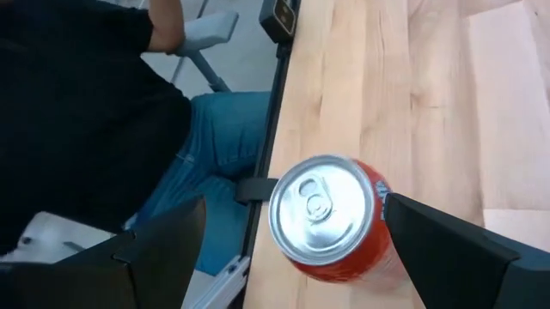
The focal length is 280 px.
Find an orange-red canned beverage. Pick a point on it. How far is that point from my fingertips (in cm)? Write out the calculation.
Where the fingertips would meet: at (300, 203), depth ~ 10.9 cm
Orange-red canned beverage: at (327, 224), depth ~ 12.5 cm
Forward = object depth - fingertip depth = 12.5 - 10.9 = 1.6 cm
Right of the fingertips ~ 1.4 cm
Down from the fingertips ~ 1.2 cm
Distance = sqrt(forward**2 + right**2 + down**2) = sqrt(1.6**2 + 1.4**2 + 1.2**2) = 2.4 cm
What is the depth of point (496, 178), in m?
0.199
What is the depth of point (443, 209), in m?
0.208
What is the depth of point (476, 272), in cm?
6.5
